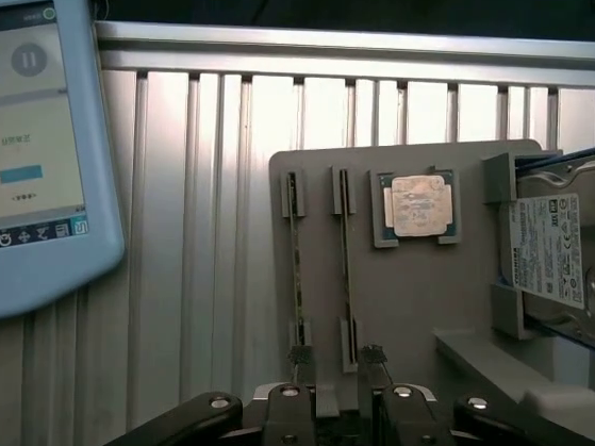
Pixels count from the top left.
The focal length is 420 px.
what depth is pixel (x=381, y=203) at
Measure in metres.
The camera is 0.301 m from pixel (x=381, y=203).
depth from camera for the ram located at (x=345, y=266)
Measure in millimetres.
303 mm from the camera.
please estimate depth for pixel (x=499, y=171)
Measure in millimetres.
Pixel (x=499, y=171) sits about 287 mm away.
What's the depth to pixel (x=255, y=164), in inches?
I'd say 12.5 in.
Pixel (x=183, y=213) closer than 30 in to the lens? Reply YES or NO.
YES
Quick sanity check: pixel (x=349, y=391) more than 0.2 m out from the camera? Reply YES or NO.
YES
